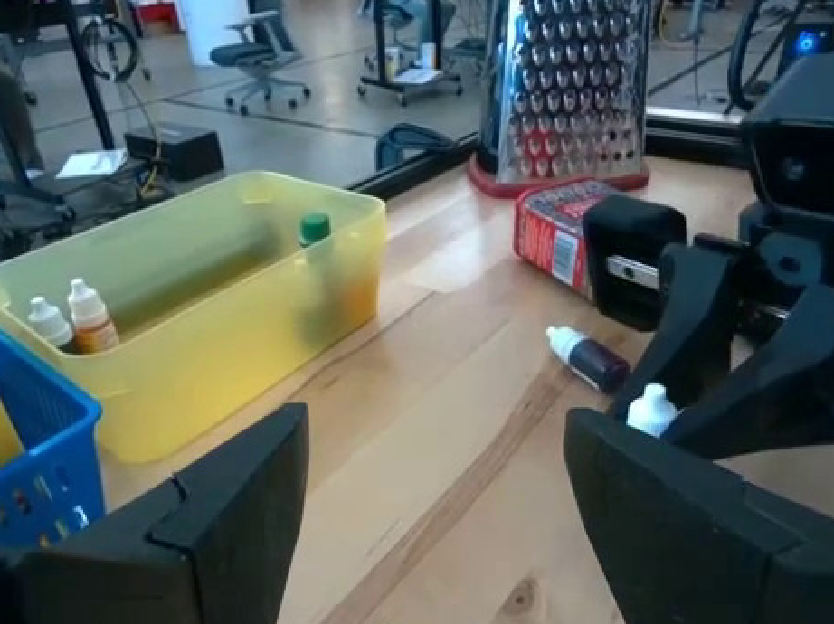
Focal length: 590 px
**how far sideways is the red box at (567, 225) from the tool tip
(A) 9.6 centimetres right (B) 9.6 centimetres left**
A

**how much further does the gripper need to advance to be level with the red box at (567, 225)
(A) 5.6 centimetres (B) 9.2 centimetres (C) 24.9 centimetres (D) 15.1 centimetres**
C

